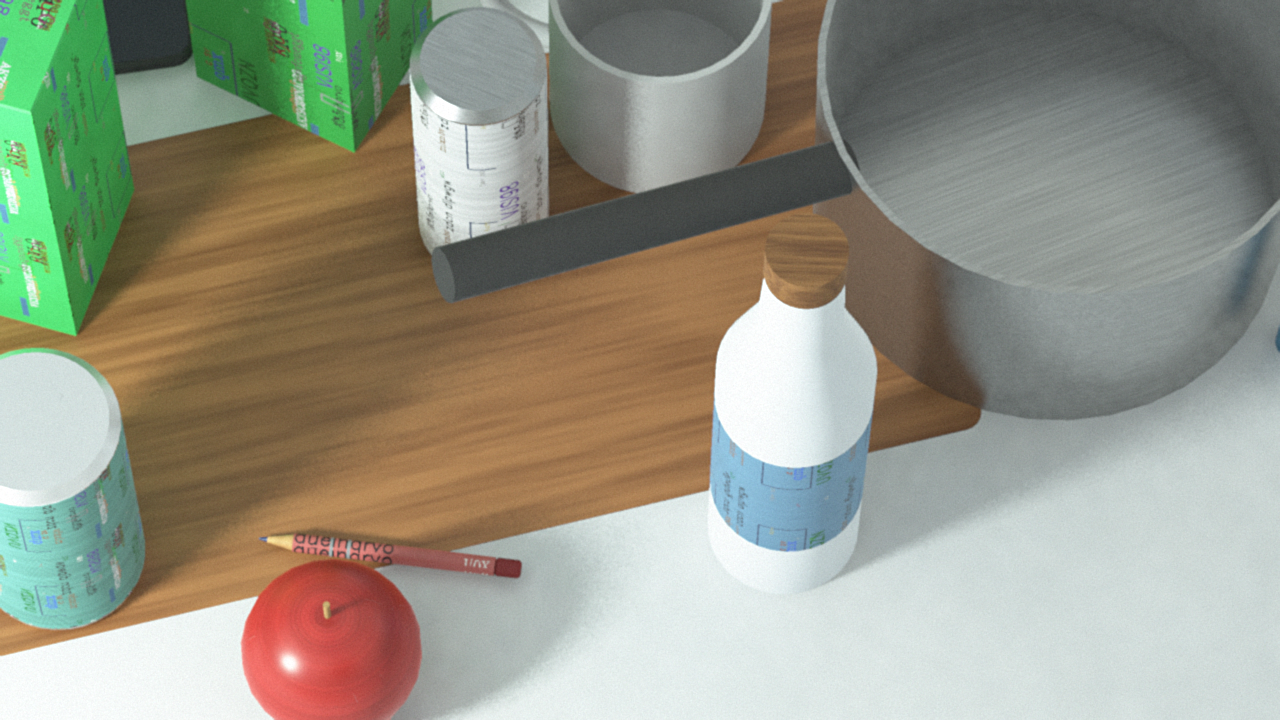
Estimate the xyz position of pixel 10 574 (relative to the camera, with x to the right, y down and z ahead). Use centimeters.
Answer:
(-24.2, 8.3, 185.4)

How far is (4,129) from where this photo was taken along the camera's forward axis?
1.813 m

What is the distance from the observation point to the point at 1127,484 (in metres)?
1.932

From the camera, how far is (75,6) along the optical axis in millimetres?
1817

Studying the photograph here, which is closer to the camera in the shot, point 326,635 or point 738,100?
point 326,635

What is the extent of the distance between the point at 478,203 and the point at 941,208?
0.202m

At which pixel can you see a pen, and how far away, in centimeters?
[398,555], 190.6 centimeters

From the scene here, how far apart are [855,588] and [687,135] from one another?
0.197 metres

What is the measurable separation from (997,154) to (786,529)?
22.6 cm

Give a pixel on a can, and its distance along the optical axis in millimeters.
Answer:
(64, 493), 1792 millimeters

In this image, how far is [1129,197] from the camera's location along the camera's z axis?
6.518 feet

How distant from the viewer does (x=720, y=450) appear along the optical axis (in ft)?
6.014

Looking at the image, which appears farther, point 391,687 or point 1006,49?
point 1006,49

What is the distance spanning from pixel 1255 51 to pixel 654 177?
0.251 m

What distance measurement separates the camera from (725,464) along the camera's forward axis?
6.021ft

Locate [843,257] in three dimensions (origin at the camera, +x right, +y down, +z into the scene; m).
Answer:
(0.072, -0.036, 1.715)

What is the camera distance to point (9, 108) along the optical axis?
70.75 inches

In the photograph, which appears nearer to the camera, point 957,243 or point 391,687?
point 391,687

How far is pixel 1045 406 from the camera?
6.342ft
